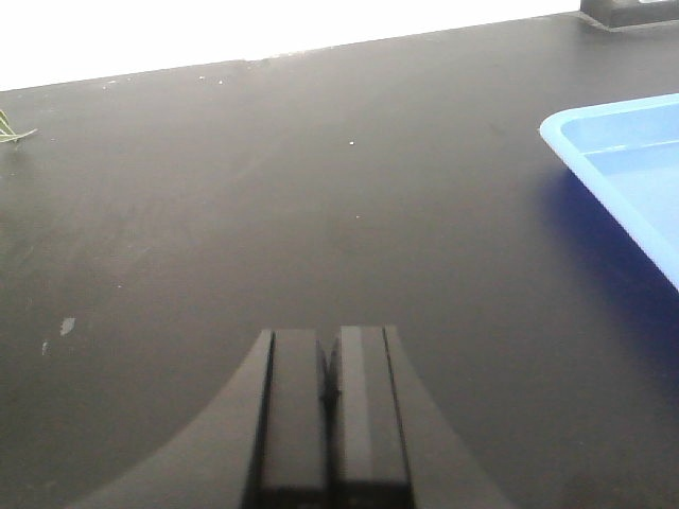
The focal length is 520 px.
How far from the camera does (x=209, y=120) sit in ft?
1.853

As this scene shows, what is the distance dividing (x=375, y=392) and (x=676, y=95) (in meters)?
0.419

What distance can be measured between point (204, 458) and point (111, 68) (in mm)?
756

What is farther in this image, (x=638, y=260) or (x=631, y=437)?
(x=638, y=260)

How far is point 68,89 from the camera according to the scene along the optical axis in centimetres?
70.0

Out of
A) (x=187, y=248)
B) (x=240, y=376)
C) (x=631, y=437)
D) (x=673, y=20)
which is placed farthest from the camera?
(x=673, y=20)

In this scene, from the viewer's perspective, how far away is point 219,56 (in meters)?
0.721

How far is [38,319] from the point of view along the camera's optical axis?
13.19 inches

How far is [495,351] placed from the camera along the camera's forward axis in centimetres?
26.6

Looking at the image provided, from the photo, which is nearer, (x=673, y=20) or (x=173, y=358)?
(x=173, y=358)

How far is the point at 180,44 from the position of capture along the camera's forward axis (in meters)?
0.711

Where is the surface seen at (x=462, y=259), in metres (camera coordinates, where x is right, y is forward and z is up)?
(0.084, 0.327, -0.017)

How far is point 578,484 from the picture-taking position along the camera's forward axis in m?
0.209

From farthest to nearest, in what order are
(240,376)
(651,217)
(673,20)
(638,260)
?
(673,20) > (651,217) > (638,260) > (240,376)

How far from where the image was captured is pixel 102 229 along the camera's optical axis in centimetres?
41.4

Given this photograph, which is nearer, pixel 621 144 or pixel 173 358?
pixel 173 358

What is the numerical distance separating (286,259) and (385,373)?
0.261 meters

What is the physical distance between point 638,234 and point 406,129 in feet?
0.803

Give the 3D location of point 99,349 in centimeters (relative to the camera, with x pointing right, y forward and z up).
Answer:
(-13.3, 30.6, -6.8)

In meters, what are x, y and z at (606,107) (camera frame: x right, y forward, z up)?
(0.209, 0.397, 0.093)

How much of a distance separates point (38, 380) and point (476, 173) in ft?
1.064

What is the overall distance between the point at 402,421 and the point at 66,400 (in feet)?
0.833

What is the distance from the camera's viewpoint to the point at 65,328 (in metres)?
0.325
